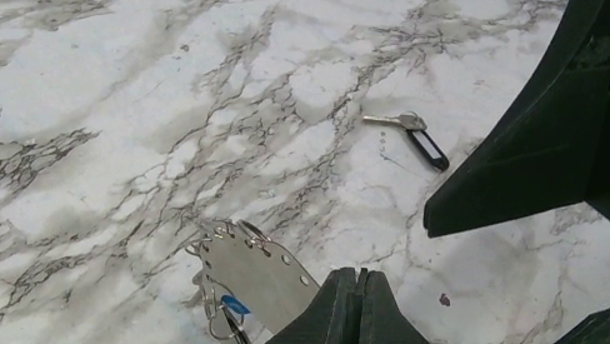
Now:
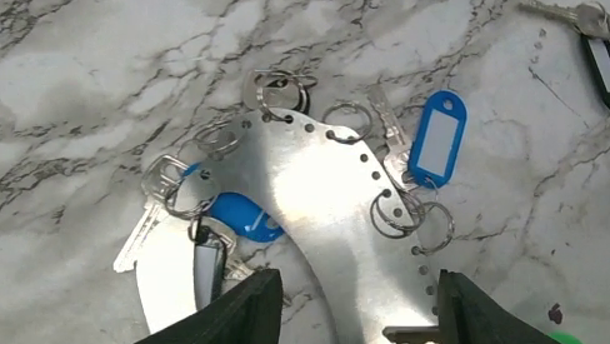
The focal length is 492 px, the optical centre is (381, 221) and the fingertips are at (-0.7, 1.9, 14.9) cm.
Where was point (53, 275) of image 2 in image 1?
[67, 339]
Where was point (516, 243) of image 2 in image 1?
[404, 259]
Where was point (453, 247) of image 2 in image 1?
[361, 269]
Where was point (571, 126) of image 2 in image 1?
[418, 183]
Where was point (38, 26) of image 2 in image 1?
[39, 176]
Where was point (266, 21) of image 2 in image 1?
[201, 152]
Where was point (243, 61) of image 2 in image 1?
[189, 177]
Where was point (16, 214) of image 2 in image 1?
[33, 301]
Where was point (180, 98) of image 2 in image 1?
[149, 205]
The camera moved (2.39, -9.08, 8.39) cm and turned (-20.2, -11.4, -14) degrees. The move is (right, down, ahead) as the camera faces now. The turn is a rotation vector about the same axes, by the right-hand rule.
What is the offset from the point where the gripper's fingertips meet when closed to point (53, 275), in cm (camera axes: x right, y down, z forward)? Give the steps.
In image 1: (67, 339)
Lens distortion: small
Without the rotation = (67, 339) rotated by (20.2, 11.4, 14) degrees = (193, 101)
Shift in y = 101 - 275 = -174 px
Pixels from centre = 101 - 221 = -120 px
Depth = (focal length · move down - pixels from centre · move ahead) / shift = (492 · (-9.08) - (-120) · 8.39) / (-174) = (-4467.36 - (-1006.8)) / (-174) = -3460.56 / (-174) = 19.9 cm
Right of the camera ≈ -13.5 cm
Down from the camera ≈ 2.2 cm
Offset = (right, down, depth) - fingertips = (-13.5, 2.2, 19.9) - (-0.7, 1.9, 14.9) = (-12.8, 0.3, 5.0) cm
Between the fingers? no
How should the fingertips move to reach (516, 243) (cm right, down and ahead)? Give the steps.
In image 1: (404, 259)
Lens distortion: small
Without the rotation = (404, 259) rotated by (20.2, 11.4, 14) degrees = (518, 99)
Shift in y = 99 - 243 = -144 px
Pixels from centre = 99 - 221 = -122 px
Depth = (focal length · move down - pixels from centre · move ahead) / shift = (492 · (-9.08) - (-122) · 8.39) / (-144) = (-4467.36 - (-1023.58)) / (-144) = -3443.78 / (-144) = 23.9 cm
Right of the camera = (x - centre x) · depth / focal length = (516 - 381) · 23.9 / 492 = 6.6 cm
Down from the camera = (y - centre y) · depth / focal length = (243 - 221) · 23.9 / 492 = 1.1 cm
Offset = (right, down, depth) - fingertips = (6.6, 1.1, 23.9) - (-0.7, 1.9, 14.9) = (7.3, -0.8, 9.0) cm
Between the fingers? no
